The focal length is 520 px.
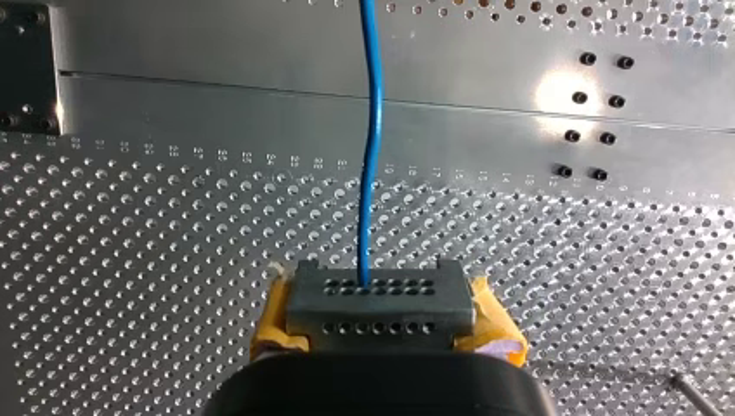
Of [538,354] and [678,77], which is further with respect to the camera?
[538,354]

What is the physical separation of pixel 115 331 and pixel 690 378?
54.7 cm

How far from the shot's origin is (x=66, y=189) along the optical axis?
17.49 inches

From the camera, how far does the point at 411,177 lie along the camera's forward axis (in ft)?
1.450

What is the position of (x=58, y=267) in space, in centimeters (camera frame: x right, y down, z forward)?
(-27.7, 4.0, 46.6)

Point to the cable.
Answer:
(368, 174)

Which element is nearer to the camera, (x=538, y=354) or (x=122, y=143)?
(x=122, y=143)

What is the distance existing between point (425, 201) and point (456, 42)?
131 mm

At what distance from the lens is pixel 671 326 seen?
1.596ft

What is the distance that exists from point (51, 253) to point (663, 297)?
1.800ft

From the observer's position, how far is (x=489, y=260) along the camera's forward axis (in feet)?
1.526

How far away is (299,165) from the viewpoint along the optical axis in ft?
1.440

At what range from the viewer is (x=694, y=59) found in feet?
1.356

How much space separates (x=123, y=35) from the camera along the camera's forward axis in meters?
0.407

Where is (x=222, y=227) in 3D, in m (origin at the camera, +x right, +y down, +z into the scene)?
(-0.129, 0.005, 0.457)

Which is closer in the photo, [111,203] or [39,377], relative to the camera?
[111,203]

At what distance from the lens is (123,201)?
1.469 ft

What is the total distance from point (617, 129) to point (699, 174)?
8.3 centimetres
